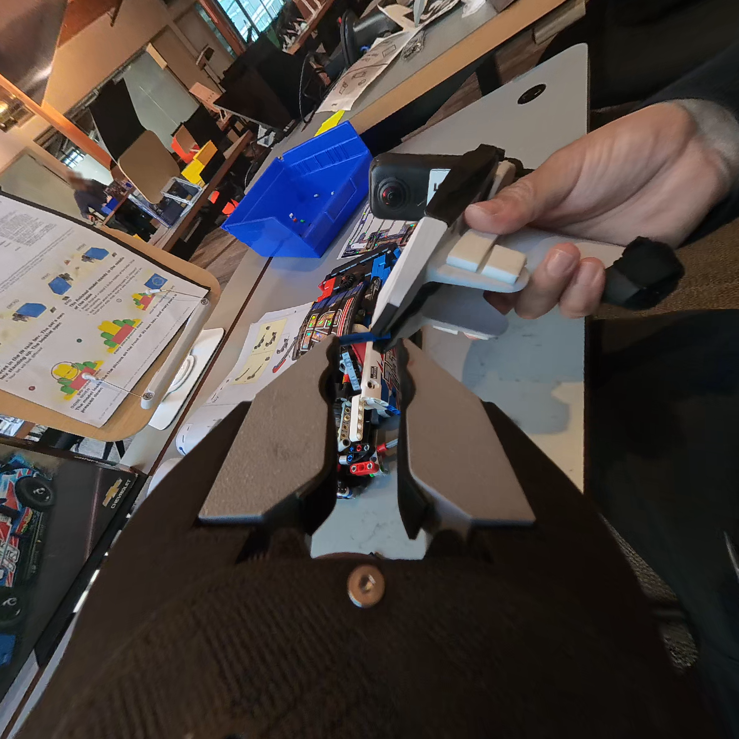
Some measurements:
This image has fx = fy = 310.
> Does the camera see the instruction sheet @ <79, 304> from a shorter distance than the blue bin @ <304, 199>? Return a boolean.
true
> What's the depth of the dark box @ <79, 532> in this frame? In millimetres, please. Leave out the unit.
477
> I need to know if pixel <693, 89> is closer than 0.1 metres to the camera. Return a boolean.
false
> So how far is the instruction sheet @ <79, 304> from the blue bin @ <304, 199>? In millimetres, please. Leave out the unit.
512
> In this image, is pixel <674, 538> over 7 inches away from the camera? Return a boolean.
true
